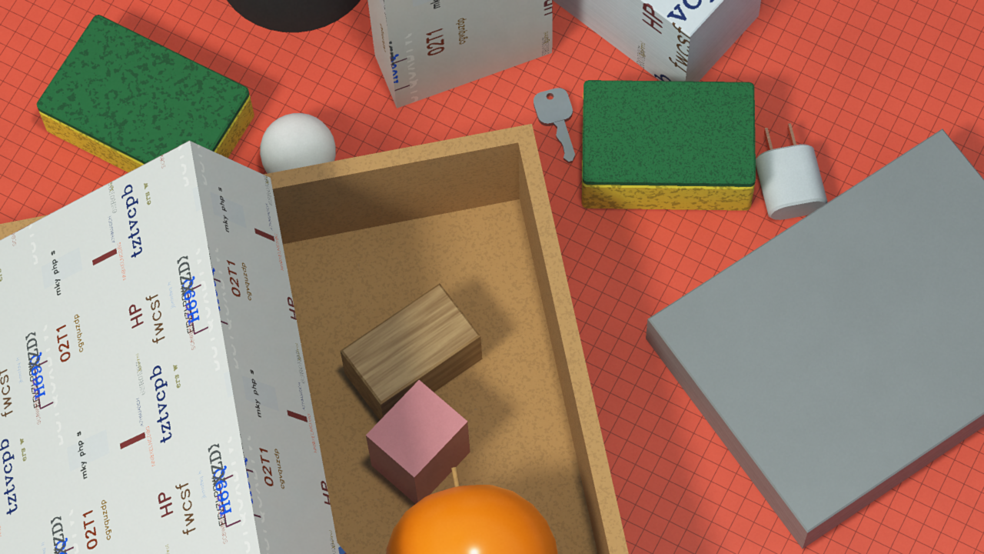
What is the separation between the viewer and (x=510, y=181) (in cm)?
142.0

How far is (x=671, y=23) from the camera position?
4.600ft

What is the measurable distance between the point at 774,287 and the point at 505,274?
0.142 metres

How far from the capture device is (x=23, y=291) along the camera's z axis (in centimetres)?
129.9

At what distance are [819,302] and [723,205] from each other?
0.264 feet

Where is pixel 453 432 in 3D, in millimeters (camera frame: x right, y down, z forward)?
(-19, 77, 1345)

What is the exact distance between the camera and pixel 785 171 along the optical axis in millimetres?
1429

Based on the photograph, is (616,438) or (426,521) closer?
(426,521)

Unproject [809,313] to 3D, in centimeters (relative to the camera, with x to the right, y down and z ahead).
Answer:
(16.1, 1.9, 138.8)

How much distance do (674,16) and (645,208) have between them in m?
0.105

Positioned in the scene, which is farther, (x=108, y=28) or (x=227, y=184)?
(x=108, y=28)

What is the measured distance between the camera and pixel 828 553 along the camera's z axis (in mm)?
1372

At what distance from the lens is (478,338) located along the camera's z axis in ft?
4.523

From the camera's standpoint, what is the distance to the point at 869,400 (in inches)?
53.94

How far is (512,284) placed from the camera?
1.426 m

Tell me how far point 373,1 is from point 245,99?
0.095 m
